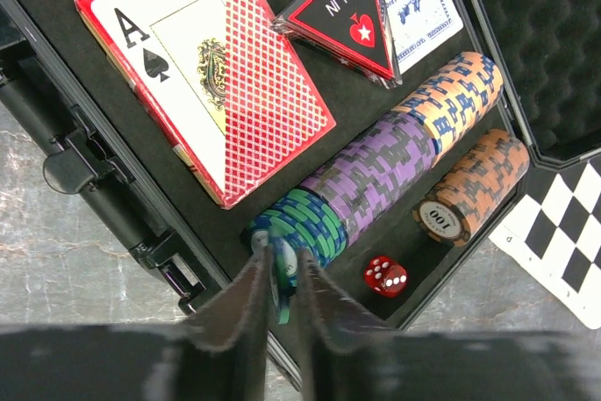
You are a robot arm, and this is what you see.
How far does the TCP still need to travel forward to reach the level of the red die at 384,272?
2.9 cm

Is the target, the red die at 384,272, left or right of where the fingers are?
right

